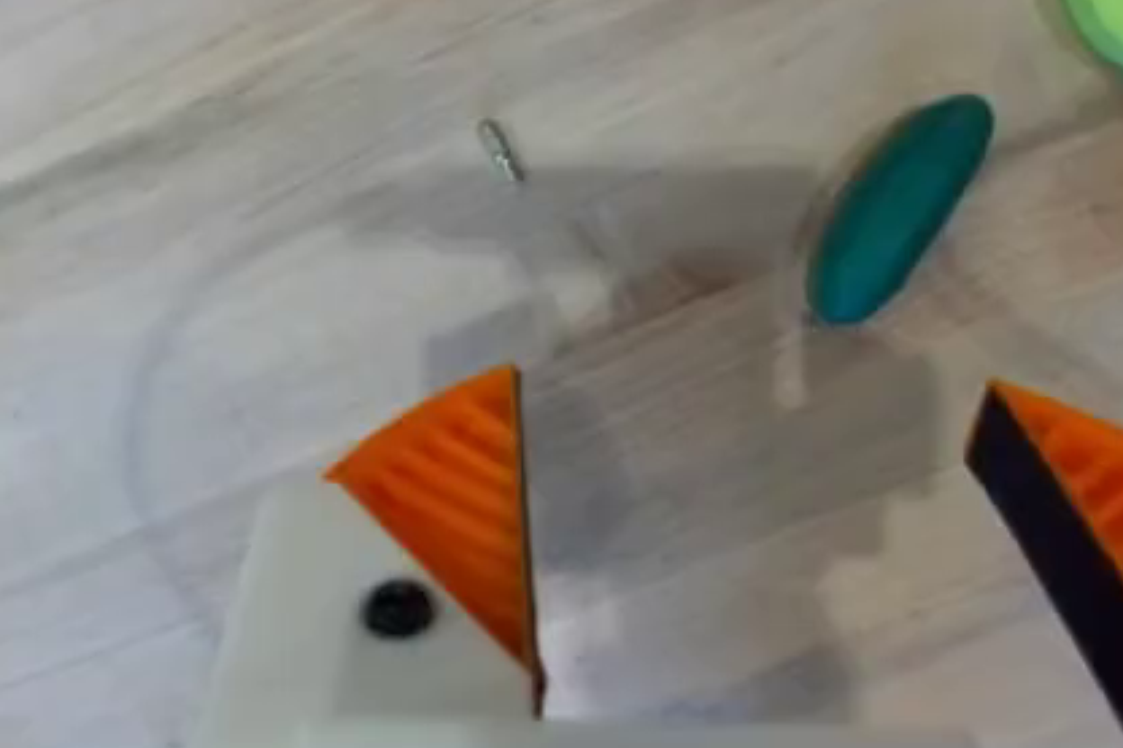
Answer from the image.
- the vegetable camera range (centimetres): 32.9
- measured depth of the tiny screw (centimetres): 36.1
- the vegetable width (centimetres): 3.4
- length estimate for the vegetable (centimetres): 9.0
